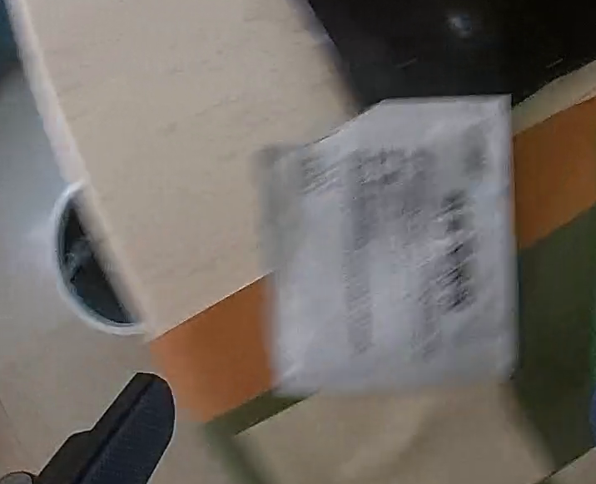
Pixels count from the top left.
Looking at this photo, what's the depth of point [30, 180]?
1) 158.8 cm
2) 101.7 cm
3) 247.9 cm
2
What's the camera depth reading for point [40, 56]?
1) 5.5 cm
2) 10.0 cm
3) 33.2 cm
4) 18.2 cm
4
Point [563, 230] and point [88, 165]: which one is nearer to the camera?
1) point [563, 230]
2) point [88, 165]
1
